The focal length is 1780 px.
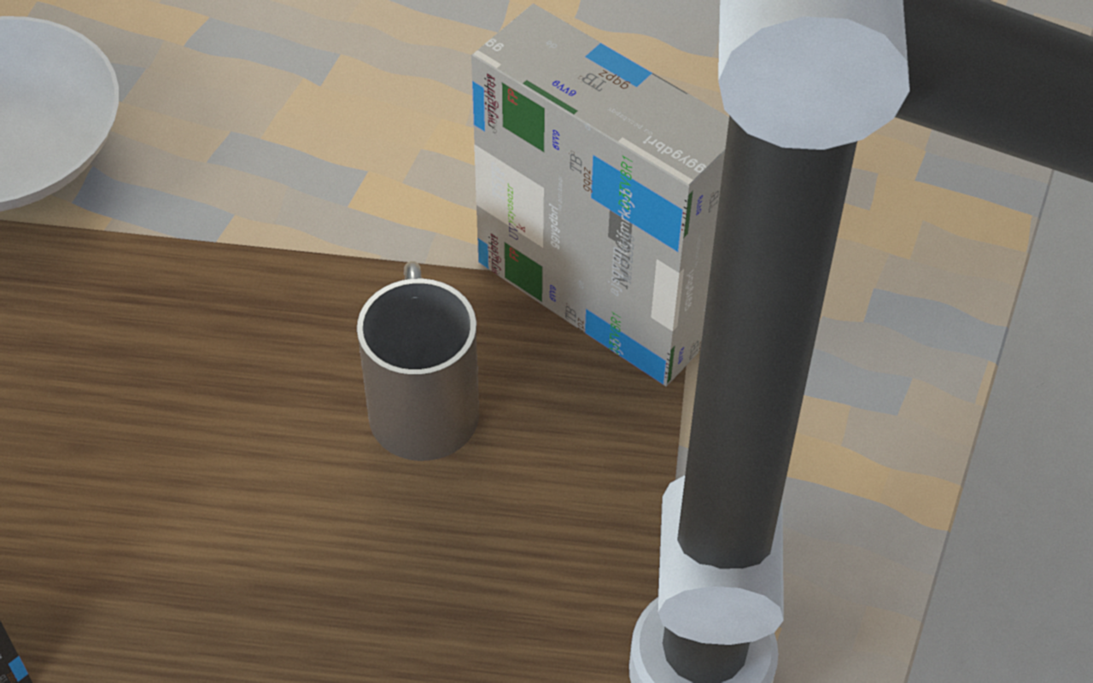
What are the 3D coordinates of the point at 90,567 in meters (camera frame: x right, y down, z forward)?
(-0.266, 0.132, 1.040)

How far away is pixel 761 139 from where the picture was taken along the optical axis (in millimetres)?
618

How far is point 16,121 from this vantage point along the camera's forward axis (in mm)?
1240

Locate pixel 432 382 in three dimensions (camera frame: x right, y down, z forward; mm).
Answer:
(-65, 23, 1019)

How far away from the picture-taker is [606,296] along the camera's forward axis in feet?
3.593

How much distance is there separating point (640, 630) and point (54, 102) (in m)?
0.577

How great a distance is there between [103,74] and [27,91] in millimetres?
68

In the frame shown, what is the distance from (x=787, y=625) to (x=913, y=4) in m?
0.520

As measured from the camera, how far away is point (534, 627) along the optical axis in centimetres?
102.0

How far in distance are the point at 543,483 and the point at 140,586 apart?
24.4cm

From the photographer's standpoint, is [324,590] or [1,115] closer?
[324,590]

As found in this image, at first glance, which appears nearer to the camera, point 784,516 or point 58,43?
point 784,516

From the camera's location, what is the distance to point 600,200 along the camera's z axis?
1.030m

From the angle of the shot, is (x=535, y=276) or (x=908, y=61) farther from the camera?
(x=535, y=276)

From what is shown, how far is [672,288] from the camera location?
3.413 feet

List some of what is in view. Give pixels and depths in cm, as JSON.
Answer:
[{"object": "mug", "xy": [419, 341], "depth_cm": 109.6}]

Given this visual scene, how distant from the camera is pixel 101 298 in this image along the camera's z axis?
1155 mm

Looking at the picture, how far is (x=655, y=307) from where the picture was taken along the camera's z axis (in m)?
1.066
